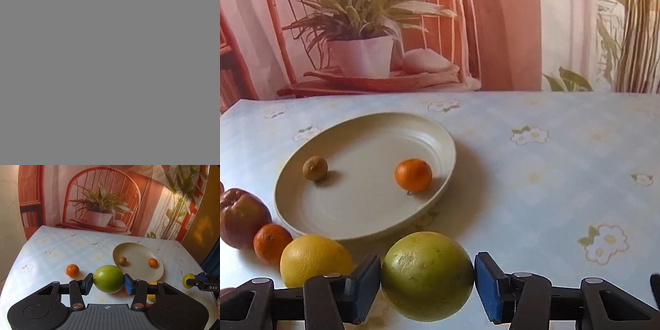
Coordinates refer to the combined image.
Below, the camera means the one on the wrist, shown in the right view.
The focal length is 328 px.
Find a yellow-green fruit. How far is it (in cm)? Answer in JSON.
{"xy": [427, 276], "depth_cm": 12.6}
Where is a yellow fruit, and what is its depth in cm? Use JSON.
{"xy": [314, 261], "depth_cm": 21.9}
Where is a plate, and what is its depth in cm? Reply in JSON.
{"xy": [372, 123], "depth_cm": 40.2}
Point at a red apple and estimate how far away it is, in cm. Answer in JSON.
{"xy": [240, 217], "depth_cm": 27.4}
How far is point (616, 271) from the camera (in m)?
0.222
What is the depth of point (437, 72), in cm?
56.5
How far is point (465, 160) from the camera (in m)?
0.352
